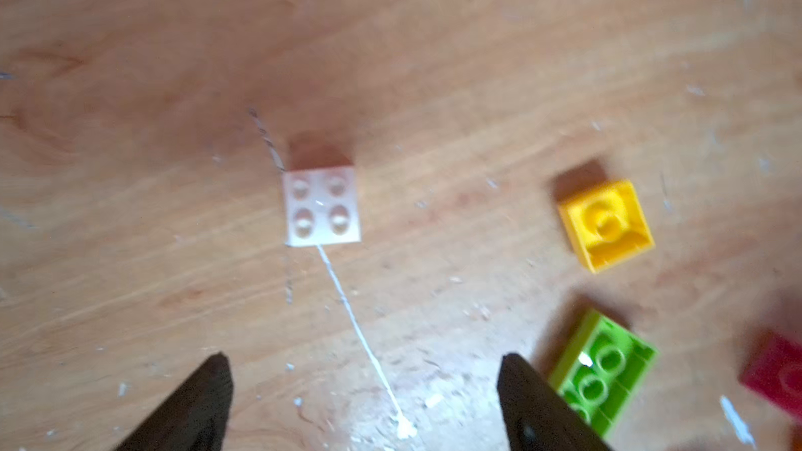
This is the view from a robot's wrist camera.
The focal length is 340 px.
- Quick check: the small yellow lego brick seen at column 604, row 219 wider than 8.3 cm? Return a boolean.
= False
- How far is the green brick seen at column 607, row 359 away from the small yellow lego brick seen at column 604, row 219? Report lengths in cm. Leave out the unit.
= 6.6
